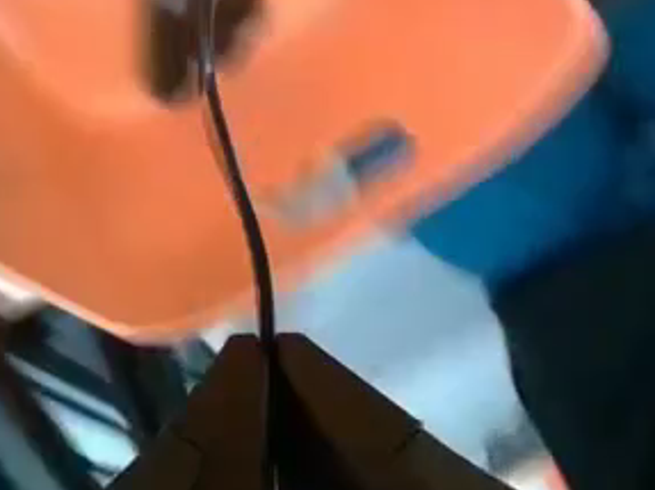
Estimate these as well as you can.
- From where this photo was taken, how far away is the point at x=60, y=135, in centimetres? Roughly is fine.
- Roughly 22 cm from the viewpoint.
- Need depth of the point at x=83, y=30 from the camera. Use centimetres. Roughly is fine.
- It's about 21 cm away.
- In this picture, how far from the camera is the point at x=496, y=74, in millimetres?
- That's 207 mm.
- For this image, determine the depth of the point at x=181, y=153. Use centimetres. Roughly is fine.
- I'd estimate 23 cm.
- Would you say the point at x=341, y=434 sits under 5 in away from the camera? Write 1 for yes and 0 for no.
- 1
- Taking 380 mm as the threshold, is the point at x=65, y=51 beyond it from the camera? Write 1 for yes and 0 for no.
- 0
